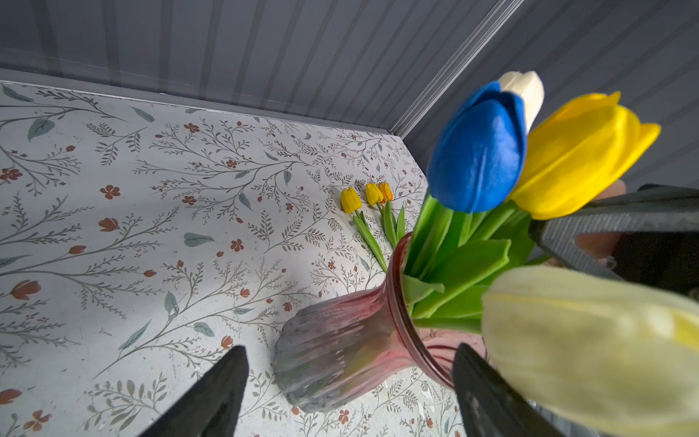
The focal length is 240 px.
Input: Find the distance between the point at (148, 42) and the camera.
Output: 32 cm.
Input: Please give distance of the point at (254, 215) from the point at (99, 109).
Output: 22 cm.
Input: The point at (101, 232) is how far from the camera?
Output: 25 cm.
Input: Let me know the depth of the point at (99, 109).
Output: 31 cm.
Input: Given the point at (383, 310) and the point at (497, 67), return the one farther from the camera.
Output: The point at (497, 67).
